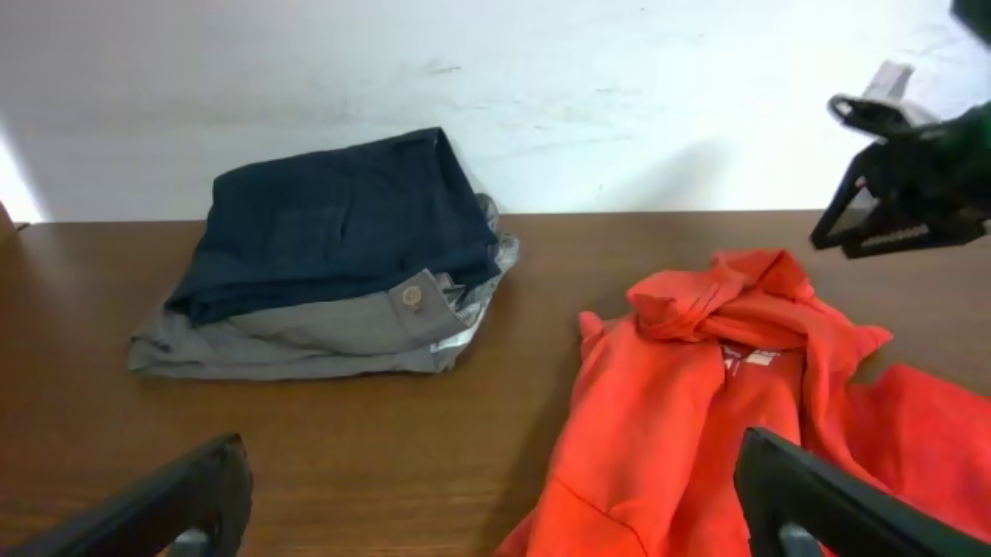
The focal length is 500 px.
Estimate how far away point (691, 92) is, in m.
0.559
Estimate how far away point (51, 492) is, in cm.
28.7
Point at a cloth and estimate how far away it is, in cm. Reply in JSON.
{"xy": [332, 222], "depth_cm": 43.9}
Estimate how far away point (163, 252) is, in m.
0.550
